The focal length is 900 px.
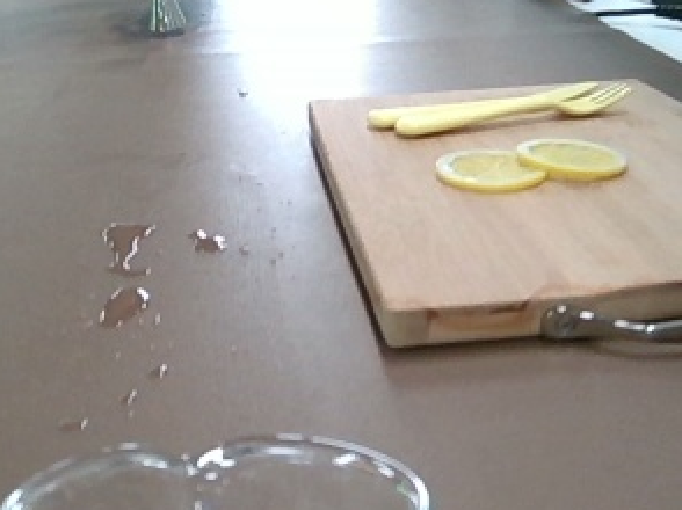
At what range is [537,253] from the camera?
382 mm

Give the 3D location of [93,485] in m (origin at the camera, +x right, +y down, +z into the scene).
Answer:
(-0.042, 0.039, 0.149)

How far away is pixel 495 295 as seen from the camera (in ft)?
1.133

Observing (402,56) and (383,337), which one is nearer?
(383,337)

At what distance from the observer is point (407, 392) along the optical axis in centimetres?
32.0

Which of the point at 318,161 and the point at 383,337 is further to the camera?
the point at 318,161

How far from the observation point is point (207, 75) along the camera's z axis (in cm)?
81.4

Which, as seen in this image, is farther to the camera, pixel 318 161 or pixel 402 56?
pixel 402 56

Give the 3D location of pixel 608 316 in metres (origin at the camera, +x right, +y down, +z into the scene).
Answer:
(0.103, 0.024, 0.346)

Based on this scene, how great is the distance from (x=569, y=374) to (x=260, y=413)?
11.3cm

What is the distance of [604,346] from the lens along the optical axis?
1.127 feet

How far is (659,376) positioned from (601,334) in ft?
0.094

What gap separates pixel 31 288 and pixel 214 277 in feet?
0.281

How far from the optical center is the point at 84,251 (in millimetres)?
453

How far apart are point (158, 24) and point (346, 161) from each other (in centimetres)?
60.1

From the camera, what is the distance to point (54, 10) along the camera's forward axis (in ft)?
4.121

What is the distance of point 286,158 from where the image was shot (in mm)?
577

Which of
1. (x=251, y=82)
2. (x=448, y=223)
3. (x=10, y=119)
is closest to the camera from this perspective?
(x=448, y=223)

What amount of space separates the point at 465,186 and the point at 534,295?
0.398 feet

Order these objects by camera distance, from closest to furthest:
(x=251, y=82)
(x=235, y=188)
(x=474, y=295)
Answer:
1. (x=474, y=295)
2. (x=235, y=188)
3. (x=251, y=82)

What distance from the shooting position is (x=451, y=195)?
0.449 meters

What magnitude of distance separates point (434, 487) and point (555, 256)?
0.142m

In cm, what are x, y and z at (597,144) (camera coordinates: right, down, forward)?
(14.1, -6.0, 50.1)
